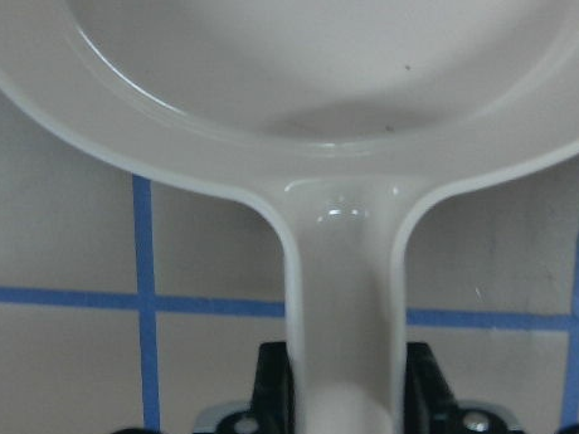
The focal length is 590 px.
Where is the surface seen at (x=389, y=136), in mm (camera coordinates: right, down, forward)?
(34, -27, 199)

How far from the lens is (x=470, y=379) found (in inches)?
12.93

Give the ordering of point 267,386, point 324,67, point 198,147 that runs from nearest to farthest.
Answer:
point 267,386 → point 198,147 → point 324,67

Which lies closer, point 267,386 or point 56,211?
point 267,386

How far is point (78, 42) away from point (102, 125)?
0.131 ft

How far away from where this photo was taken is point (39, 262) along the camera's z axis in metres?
0.33

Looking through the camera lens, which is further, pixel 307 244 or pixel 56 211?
pixel 56 211

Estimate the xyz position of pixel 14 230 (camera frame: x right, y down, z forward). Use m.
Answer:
(-0.153, 0.008, 0.331)

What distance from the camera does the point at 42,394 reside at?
35.1cm

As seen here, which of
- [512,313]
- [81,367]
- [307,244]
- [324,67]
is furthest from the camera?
[81,367]

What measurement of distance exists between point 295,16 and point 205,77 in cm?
3.7

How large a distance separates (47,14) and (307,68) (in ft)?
0.28

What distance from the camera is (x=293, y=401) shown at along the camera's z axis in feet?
0.48

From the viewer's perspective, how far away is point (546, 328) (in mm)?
319

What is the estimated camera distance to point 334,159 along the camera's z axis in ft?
0.60

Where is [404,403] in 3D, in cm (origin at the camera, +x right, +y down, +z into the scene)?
(3.0, 4.8, 15.0)

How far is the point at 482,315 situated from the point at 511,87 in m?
0.16

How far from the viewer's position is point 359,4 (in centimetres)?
20.1

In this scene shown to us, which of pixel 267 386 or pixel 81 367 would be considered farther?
pixel 81 367

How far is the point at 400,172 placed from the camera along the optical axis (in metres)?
0.16

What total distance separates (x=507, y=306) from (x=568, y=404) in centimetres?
7.0

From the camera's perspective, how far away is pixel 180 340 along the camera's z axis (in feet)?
1.10

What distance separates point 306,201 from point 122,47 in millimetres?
89
